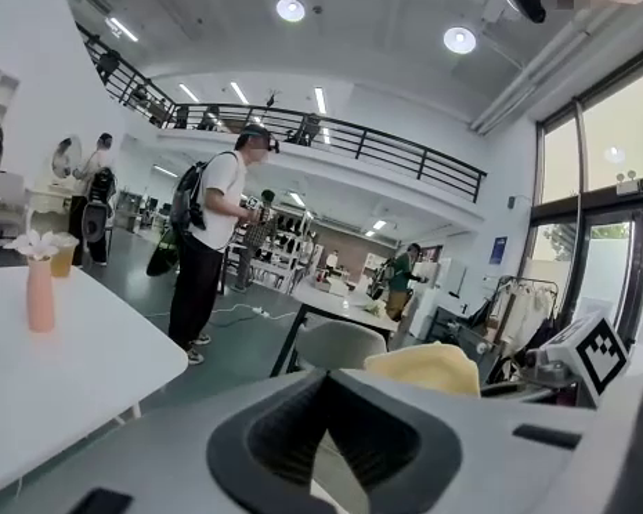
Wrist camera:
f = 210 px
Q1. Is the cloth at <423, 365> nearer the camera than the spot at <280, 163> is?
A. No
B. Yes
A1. B

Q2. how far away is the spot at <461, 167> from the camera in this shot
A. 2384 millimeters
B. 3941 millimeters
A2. B

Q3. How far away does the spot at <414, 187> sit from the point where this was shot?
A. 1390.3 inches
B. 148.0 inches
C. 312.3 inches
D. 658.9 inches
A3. B

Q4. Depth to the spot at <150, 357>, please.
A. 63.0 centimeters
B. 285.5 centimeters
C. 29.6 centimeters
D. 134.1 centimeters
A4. C

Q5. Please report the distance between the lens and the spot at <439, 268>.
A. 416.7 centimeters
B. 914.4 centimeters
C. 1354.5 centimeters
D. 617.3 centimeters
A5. A

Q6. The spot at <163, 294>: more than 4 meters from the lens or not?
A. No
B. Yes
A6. A

